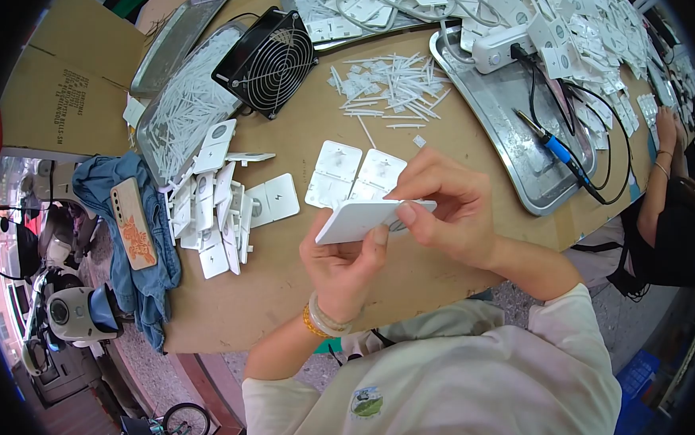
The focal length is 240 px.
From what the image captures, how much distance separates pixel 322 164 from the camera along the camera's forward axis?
31.0 cm

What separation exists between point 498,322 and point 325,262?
422mm

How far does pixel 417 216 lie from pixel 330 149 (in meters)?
0.190

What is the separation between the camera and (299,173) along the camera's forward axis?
31.7 cm

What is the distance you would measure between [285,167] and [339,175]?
0.077m

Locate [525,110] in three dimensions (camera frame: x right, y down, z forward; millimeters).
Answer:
(265, -162, 268)

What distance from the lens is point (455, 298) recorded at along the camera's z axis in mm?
294

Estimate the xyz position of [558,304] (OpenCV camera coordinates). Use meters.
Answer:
(0.263, 0.108, 0.204)

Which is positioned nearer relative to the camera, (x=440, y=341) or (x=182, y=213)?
(x=182, y=213)

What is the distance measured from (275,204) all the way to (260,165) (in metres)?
0.070

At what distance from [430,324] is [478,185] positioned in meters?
0.302

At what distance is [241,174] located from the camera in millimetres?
330

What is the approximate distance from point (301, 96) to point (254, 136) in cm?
8.9

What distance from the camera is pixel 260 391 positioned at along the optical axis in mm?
239

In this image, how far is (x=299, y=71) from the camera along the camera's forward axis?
0.287 meters

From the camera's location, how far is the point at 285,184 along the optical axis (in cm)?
30.0

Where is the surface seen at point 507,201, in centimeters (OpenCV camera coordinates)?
(21.9, -2.3, 28.3)

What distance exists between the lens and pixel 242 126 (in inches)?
12.94

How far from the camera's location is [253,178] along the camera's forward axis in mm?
325

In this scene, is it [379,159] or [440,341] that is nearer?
[379,159]
